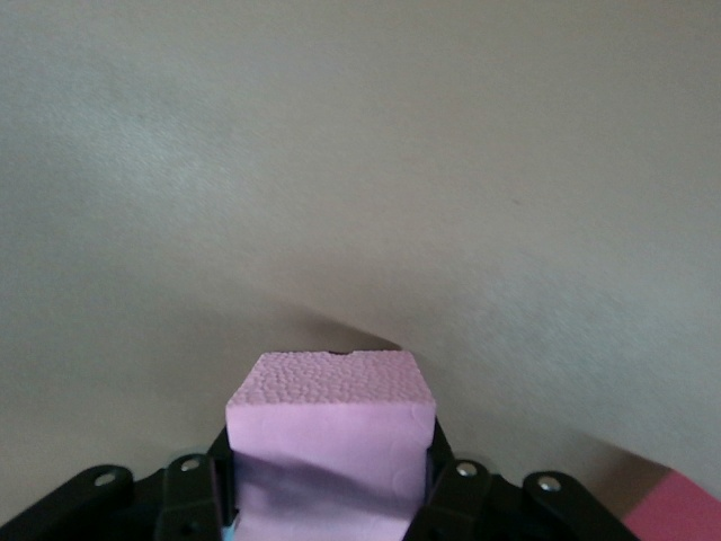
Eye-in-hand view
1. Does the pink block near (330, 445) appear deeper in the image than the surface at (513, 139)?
Nope.
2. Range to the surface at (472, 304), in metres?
0.185 metres.
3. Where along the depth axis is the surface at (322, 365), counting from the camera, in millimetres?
157 millimetres.
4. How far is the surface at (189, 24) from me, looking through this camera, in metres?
0.167 metres.
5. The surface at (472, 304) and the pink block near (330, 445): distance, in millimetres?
89 millimetres.
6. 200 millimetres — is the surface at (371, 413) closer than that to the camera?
Yep.
